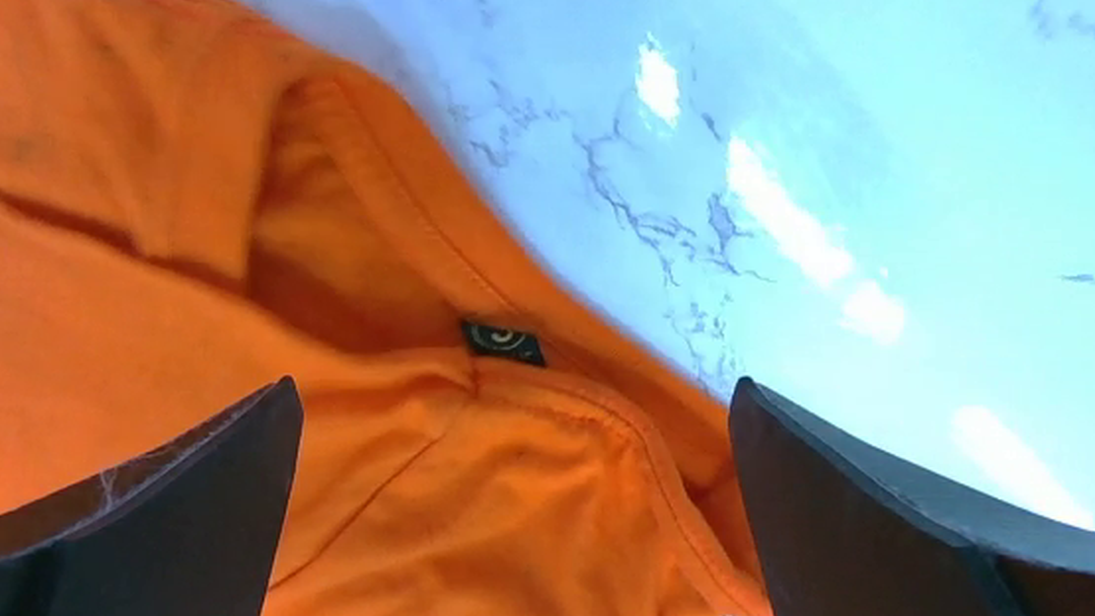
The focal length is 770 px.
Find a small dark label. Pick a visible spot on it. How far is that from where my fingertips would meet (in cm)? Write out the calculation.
Where the fingertips would meet: pixel (511, 404), depth ~ 14.9 cm
Small dark label: pixel (492, 342), depth ~ 18.2 cm
Forward = object depth - fingertip depth = 18.2 - 14.9 = 3.3 cm
Right of the fingertips ~ -0.5 cm
Down from the fingertips ~ -1.0 cm
Straight-line distance = sqrt(forward**2 + right**2 + down**2) = sqrt(3.3**2 + (-0.5)**2 + (-1.0)**2) = 3.5 cm
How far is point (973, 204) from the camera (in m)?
0.17
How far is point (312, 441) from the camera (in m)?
0.19
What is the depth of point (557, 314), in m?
0.18
